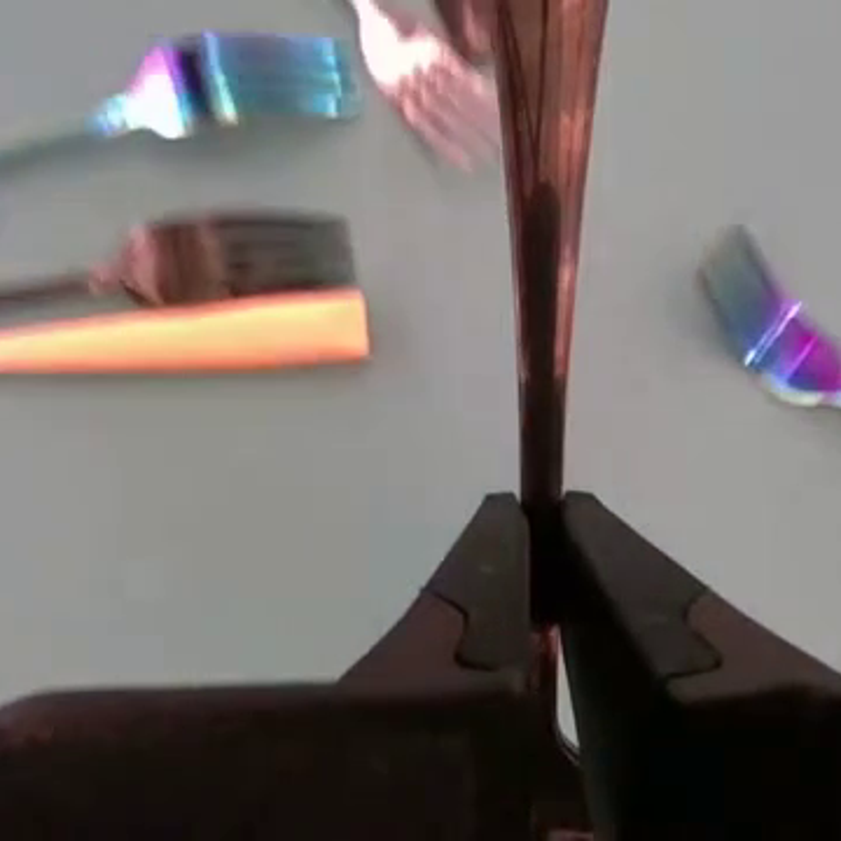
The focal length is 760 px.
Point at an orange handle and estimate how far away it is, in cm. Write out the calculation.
Location: (267, 330)
Opposite edges: (169, 310), (174, 371)
Apparent size = sqrt((174 - 169)**2 + (371 - 310)**2) = 61 px
Actual size ~ 1.8 cm
Distance = focal length * actual size / apparent size = 760 * 1.8 / 61 = 22.4 cm
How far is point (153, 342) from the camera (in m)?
0.222
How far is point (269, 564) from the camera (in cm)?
23.3
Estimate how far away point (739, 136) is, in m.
0.256
